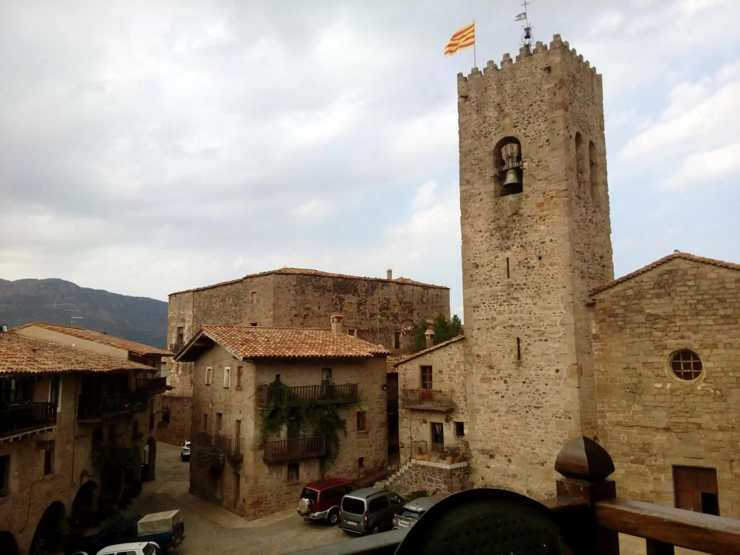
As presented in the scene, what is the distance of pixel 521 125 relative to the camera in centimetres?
1980

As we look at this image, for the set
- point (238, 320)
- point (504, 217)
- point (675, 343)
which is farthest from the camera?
point (238, 320)

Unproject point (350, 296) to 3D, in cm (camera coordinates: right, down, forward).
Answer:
(-146, 137, 3822)

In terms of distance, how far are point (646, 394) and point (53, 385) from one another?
20.6 meters

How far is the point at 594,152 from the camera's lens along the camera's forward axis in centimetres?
2088

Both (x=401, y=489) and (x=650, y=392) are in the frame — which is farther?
(x=401, y=489)

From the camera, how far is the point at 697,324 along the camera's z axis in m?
16.0

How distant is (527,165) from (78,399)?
64.8 feet

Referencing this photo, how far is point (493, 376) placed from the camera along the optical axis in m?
19.7

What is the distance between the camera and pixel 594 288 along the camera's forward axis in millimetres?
18453

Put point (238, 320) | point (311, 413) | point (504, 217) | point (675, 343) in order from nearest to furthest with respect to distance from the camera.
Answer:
1. point (675, 343)
2. point (504, 217)
3. point (311, 413)
4. point (238, 320)

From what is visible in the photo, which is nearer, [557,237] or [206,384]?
[557,237]

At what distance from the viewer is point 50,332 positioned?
1066 inches

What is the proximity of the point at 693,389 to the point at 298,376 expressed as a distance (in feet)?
51.6

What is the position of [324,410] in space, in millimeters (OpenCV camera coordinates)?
(-2127, 6278, 24500)

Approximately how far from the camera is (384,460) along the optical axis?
1059 inches

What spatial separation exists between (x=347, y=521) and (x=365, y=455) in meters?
6.98

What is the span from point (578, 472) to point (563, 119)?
707 inches

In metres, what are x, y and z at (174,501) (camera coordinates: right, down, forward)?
(-9.75, 11.16, 25.80)

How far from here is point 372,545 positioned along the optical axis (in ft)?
7.75

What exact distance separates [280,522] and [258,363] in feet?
21.7

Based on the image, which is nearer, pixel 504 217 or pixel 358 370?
pixel 504 217

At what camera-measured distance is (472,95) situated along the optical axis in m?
21.3
